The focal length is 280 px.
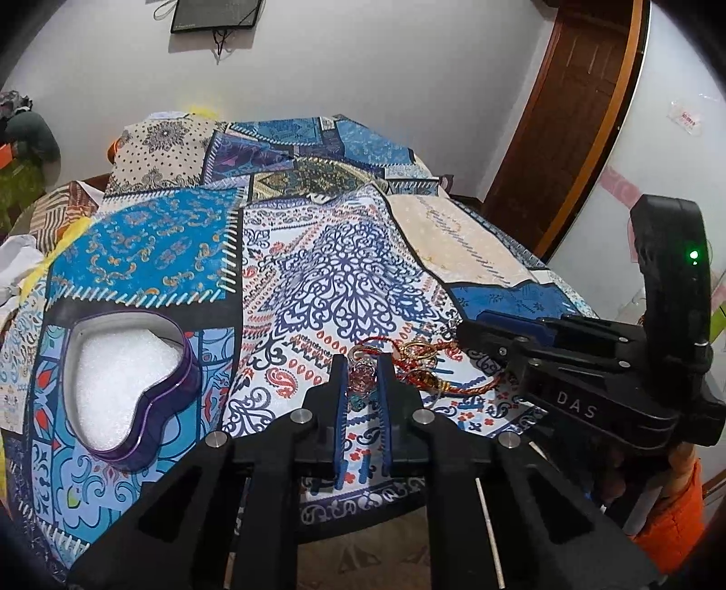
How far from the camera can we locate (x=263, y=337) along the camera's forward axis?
0.155 m

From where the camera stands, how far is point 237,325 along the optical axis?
192 mm

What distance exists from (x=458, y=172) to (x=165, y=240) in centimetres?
211.0

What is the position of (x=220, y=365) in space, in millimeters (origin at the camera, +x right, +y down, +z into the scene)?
(-96, 49, 165)

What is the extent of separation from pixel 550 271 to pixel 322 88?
1.389 m

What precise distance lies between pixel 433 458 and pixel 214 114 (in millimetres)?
1528

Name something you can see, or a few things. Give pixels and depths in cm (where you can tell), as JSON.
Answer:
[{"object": "purple heart-shaped tin", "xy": [132, 390]}, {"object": "brown door", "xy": [572, 118], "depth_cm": 117.5}, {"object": "pink stone", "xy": [362, 380], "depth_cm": 13.9}]

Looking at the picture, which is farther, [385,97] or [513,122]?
[513,122]

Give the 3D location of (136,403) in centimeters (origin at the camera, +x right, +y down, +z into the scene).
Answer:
(-11.8, 5.7, 10.0)

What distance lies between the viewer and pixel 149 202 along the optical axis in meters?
0.268

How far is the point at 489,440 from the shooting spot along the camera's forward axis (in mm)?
70

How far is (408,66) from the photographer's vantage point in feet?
3.852

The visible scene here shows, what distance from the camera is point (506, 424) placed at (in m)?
0.118

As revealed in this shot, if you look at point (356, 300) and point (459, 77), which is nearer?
point (356, 300)

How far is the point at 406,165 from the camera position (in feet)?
2.205

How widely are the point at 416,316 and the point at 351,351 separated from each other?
2.19 inches

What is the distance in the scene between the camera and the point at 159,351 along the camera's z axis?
0.137 m

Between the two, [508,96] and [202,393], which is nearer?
[202,393]
